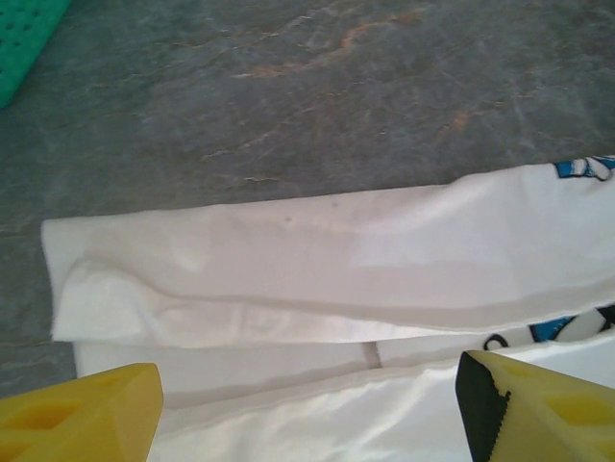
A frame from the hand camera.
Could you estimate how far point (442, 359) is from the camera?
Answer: The depth is 273 millimetres.
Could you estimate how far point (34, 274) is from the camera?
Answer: The depth is 227 millimetres.
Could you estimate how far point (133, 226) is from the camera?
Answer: The depth is 244 millimetres.
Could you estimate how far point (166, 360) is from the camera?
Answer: The depth is 234 millimetres.
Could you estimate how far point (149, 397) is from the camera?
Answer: The depth is 88 millimetres.
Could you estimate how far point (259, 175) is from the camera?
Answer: The depth is 268 millimetres.
